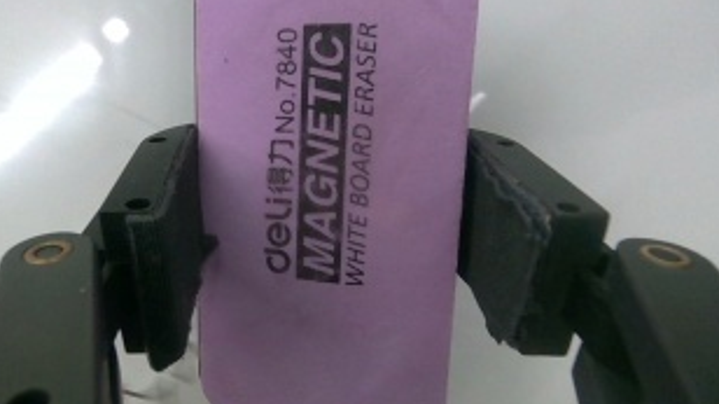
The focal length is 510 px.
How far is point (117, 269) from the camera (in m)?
0.08
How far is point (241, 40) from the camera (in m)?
0.09
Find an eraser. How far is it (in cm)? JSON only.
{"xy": [337, 15], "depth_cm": 8.9}
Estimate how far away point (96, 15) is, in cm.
15.2
